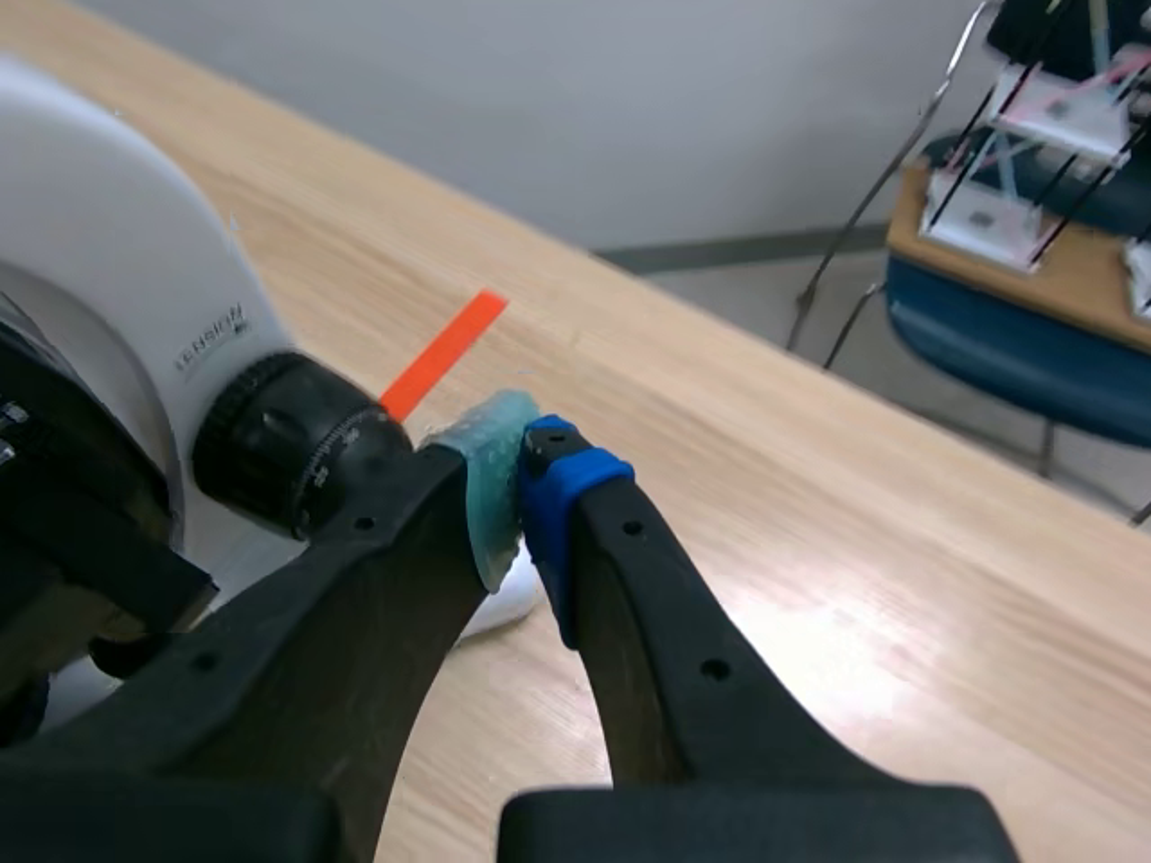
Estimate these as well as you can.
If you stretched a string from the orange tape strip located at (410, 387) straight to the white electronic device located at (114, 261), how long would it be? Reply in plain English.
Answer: ~23.6 cm
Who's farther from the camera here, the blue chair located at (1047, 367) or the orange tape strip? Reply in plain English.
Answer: I think the blue chair.
